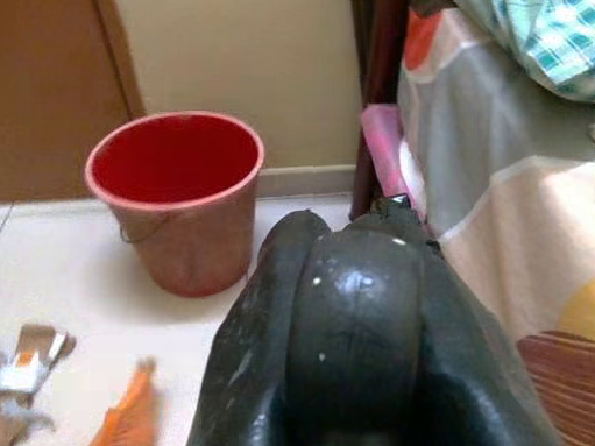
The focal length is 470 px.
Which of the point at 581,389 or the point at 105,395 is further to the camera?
the point at 105,395

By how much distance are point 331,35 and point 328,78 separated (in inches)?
3.53

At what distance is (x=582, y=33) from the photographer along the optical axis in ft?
1.20

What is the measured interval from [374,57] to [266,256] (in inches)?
31.48

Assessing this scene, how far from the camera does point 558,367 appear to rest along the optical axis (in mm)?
376

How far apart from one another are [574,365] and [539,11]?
11.78 inches

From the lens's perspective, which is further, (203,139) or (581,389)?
(203,139)

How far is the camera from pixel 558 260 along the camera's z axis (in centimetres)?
37.9

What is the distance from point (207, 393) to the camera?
0.214 ft

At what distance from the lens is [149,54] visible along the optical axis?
901mm

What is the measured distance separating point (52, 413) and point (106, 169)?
16.68 inches

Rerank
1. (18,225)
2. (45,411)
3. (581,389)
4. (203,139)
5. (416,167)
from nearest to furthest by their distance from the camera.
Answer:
(581,389)
(416,167)
(45,411)
(203,139)
(18,225)

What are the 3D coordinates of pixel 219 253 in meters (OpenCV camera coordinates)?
(-0.145, 0.056, 0.891)

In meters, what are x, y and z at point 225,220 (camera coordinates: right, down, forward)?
(-0.127, -0.005, 0.840)

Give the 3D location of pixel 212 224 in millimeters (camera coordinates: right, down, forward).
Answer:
(-147, 1, 828)

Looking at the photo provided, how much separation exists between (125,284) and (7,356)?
23.1 cm

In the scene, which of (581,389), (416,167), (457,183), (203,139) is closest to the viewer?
(581,389)

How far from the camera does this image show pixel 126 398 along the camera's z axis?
0.80 meters

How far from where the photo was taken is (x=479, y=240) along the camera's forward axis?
1.663 ft

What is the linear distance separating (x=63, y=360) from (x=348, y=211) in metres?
0.66

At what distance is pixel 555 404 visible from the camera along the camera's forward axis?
378 millimetres

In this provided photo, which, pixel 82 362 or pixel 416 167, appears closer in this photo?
pixel 416 167

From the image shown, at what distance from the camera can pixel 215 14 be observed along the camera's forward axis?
0.85 metres
